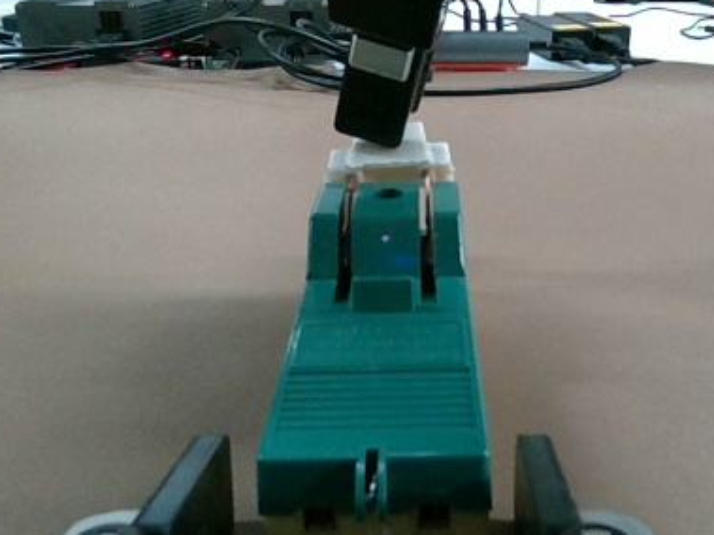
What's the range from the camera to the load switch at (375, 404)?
14.8 cm
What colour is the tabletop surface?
Brownish tan
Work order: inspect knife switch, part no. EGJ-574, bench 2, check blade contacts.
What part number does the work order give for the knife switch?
EGJ-574
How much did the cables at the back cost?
The photo can't tell me that.
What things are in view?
A green and white knife switch, a black gripper or tool touching its top, two dark gripper fingers, black cables and some electronic boxes on a tan surface.
